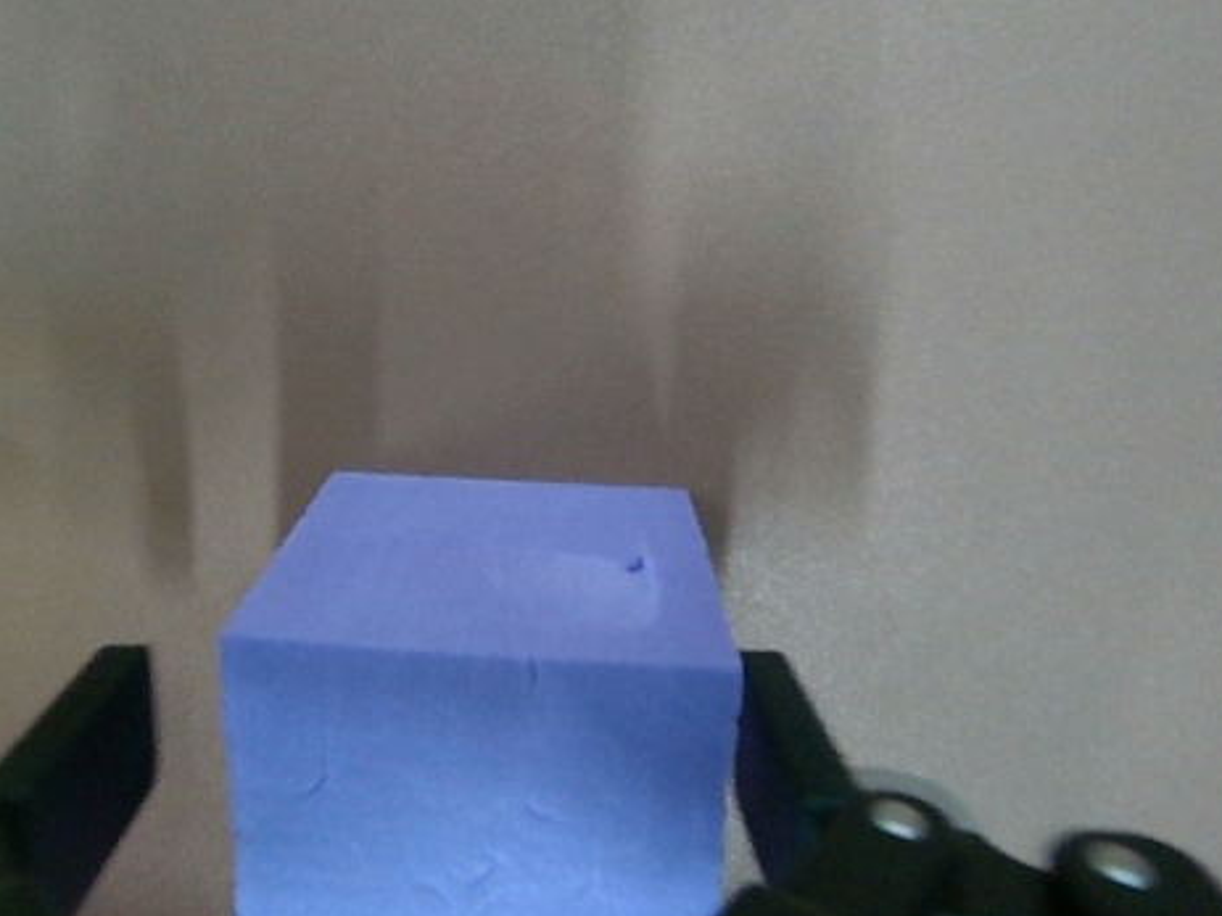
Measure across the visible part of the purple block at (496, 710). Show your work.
Real span: about 5.6 cm
Edges: (225, 710), (737, 710)
Span in the image = 737 - 225 = 512 px
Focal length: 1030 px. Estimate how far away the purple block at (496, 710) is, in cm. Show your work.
Distance = focal length * real span / span in the image = 1030 * 5.6 / 512 = 11.3 cm
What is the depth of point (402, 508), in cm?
15.6
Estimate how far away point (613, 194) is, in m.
0.16
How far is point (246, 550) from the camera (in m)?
0.18
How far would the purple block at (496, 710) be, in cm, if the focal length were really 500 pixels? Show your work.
Distance = focal length * real span / span in the image = 500 * 5.6 / 512 = 5.5 cm
